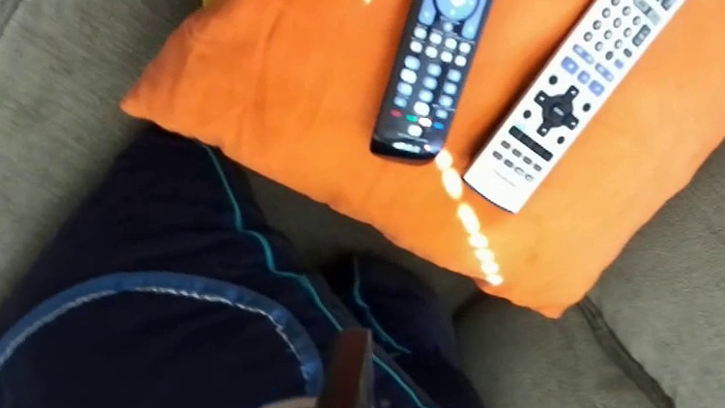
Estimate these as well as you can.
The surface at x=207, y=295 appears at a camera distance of 56.0 cm.
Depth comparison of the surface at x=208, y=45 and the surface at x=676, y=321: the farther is the surface at x=676, y=321.
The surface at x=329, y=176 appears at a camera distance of 53.1 cm.
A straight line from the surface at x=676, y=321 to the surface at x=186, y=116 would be 45.0 cm long.
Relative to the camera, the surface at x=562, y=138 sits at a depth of 48.4 cm.
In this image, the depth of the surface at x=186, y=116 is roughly 56.0 cm.
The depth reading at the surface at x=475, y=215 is 53.3 cm.
